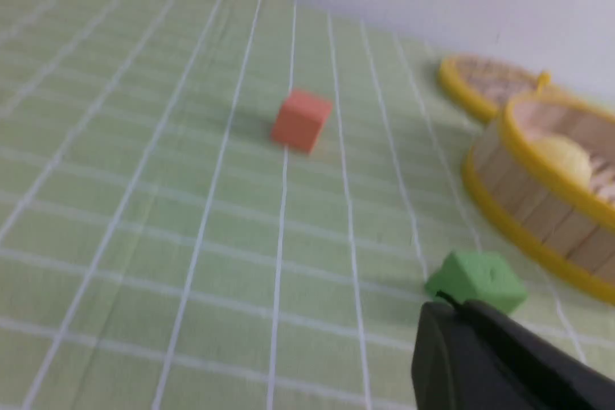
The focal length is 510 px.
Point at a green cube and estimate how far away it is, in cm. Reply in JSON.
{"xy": [474, 275], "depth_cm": 28.5}
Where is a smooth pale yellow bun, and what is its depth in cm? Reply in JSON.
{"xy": [568, 157], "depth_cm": 39.2}
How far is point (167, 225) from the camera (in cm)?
29.5
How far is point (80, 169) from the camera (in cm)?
31.1
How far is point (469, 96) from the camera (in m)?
0.563
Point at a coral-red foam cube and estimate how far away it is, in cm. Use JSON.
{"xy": [304, 111], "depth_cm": 38.1}
